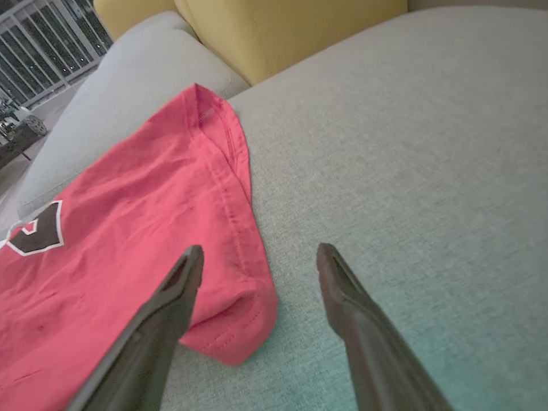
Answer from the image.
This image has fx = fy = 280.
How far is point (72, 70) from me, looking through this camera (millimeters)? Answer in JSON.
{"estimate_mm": 3257}

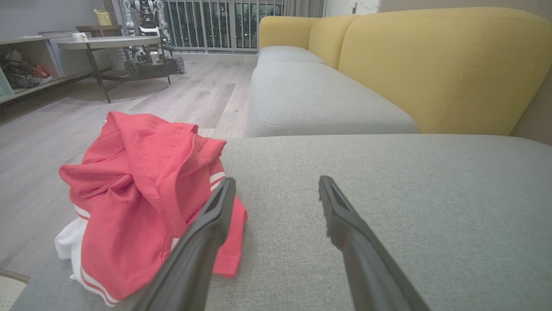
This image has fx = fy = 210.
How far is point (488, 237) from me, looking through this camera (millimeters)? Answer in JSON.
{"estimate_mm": 245}

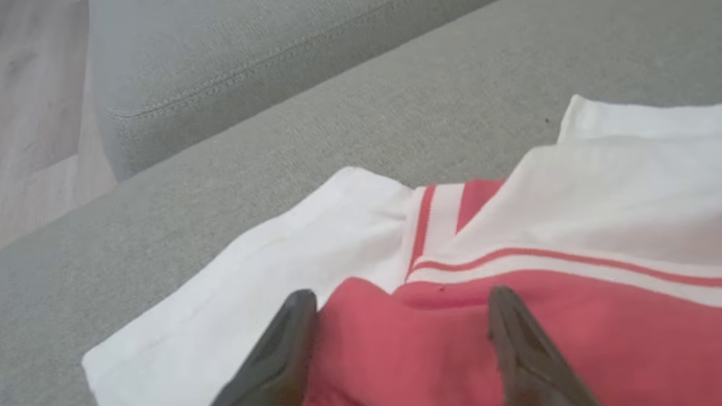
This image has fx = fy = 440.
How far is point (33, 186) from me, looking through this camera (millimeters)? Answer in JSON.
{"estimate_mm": 1039}

